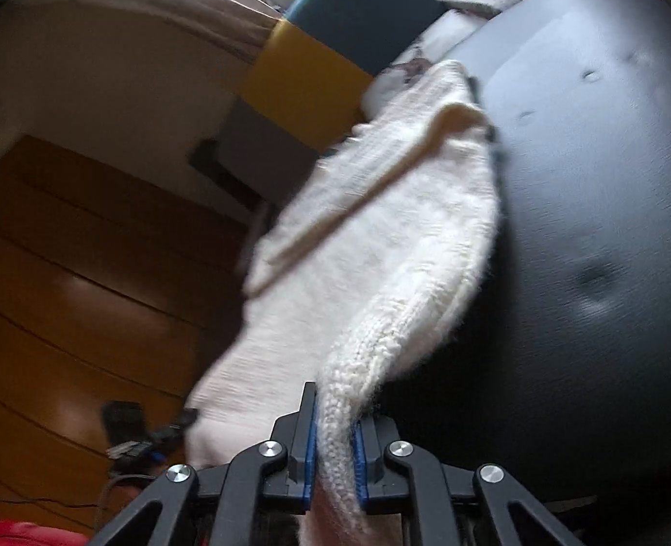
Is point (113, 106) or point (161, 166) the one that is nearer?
point (113, 106)

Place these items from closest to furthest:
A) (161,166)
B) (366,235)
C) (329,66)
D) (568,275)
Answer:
(568,275) → (366,235) → (329,66) → (161,166)

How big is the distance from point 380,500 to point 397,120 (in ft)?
1.297

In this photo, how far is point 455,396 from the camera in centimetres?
14.8

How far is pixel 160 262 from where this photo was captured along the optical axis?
1452 mm

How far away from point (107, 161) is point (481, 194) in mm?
2142

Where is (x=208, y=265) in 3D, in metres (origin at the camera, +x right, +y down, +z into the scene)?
(-0.729, -0.056, 1.620)

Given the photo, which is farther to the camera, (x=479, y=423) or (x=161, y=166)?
(x=161, y=166)

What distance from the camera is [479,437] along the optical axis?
0.404 ft

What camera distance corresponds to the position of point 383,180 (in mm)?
301

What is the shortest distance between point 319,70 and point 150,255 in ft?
4.126

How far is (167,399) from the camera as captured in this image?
1.146m

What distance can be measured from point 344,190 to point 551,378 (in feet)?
1.042

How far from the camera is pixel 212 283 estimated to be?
158.3 centimetres

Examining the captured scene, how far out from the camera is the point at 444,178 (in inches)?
8.66

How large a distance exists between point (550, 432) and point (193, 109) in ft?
5.417

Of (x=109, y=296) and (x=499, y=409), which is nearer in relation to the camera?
(x=499, y=409)

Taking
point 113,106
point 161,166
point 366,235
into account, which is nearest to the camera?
point 366,235

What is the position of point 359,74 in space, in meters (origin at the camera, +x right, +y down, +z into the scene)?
(0.078, -0.668, 0.845)

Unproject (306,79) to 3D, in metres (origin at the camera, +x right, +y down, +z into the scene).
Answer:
(-0.097, -0.683, 0.897)

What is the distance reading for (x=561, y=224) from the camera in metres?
0.133

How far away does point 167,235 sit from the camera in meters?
1.549

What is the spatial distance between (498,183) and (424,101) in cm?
18.6
